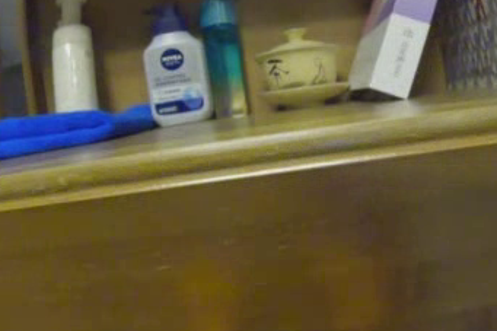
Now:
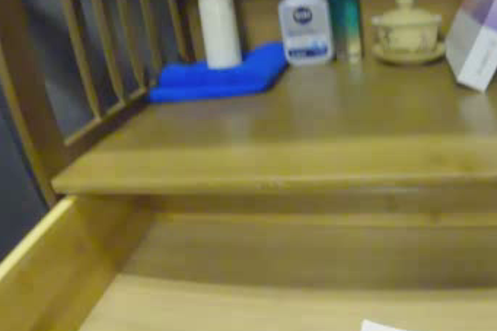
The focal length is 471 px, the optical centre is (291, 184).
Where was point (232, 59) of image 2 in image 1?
[82, 108]
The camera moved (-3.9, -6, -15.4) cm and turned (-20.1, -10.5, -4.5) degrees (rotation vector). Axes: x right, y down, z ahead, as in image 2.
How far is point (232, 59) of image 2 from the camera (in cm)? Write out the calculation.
Match in image 1: (82, 108)
Lens distortion: too large to triangulate
Estimated depth ≈ 56.2 cm
